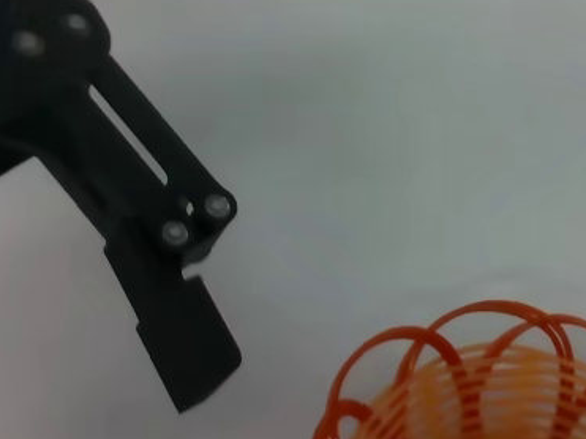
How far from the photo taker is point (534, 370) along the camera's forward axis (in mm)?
259

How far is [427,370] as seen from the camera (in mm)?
261

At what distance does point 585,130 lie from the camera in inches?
13.43

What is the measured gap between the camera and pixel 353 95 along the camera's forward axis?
0.357 m

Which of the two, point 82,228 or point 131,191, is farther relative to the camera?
point 82,228

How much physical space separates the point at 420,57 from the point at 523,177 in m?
0.069

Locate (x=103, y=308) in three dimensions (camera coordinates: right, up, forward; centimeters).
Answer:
(-5.8, -2.8, 30.6)

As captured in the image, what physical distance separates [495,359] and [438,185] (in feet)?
0.281

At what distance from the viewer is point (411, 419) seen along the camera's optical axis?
10.07 inches

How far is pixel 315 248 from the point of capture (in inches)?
12.42

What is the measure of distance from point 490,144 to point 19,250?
0.538 feet

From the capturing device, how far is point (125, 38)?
38.1 cm

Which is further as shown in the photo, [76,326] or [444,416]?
[76,326]

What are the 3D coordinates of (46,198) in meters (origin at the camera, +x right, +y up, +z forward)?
(-0.083, 0.007, 0.334)

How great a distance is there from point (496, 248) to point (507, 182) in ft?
0.095

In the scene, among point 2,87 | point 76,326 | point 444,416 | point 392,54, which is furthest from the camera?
point 392,54

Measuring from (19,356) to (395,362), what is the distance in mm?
112

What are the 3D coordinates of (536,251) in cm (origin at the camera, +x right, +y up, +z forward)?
(8.0, -1.1, 31.0)

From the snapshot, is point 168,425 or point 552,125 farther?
point 552,125

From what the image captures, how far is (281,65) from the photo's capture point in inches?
14.51

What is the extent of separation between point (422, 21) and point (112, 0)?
126 mm

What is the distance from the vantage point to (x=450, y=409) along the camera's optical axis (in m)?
0.257

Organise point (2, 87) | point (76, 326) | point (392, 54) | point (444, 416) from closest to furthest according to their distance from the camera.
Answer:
point (2, 87) < point (444, 416) < point (76, 326) < point (392, 54)
